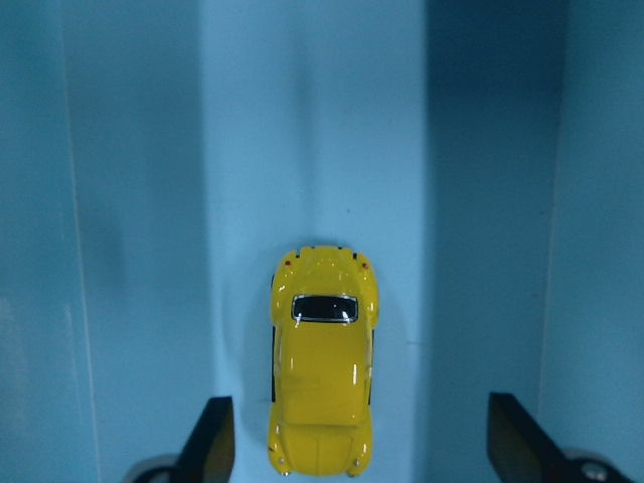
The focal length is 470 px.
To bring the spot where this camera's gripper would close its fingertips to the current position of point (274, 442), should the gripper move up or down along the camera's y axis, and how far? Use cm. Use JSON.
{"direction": "down", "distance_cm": 3.1}

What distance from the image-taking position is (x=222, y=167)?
8.72 inches

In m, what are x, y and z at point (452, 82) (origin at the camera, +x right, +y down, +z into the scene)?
(0.058, -0.074, 0.218)

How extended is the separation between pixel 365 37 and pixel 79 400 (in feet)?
0.73

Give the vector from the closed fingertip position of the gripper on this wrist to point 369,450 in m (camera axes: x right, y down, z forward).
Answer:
(0.008, 0.036, 0.052)

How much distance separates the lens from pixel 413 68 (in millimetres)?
217

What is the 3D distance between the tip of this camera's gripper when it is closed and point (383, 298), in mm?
80

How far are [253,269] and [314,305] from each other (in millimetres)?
45

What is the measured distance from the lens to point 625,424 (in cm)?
20.0

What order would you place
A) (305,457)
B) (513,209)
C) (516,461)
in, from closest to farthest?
(516,461) → (305,457) → (513,209)

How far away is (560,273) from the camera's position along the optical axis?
0.743 feet

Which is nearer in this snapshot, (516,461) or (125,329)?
(516,461)

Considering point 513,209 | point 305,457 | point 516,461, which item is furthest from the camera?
point 513,209

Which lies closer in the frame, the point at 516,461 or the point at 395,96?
the point at 516,461

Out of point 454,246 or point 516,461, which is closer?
point 516,461

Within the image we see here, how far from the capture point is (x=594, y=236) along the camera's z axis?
0.21 meters

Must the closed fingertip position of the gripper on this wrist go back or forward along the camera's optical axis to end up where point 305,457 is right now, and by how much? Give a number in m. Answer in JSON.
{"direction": "forward", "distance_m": 0.047}

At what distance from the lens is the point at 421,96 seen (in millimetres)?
219

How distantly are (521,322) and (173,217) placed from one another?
18.1cm

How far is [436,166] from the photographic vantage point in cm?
22.4

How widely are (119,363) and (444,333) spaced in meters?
0.16

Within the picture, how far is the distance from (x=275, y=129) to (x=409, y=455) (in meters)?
0.18

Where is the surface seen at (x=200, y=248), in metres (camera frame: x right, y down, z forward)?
(-0.062, 0.005, 0.226)

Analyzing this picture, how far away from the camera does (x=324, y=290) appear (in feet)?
0.66

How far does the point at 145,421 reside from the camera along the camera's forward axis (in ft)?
0.78

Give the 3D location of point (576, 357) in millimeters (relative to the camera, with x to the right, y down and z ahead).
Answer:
(119, 57, 223)

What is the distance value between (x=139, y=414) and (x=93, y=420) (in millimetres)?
24
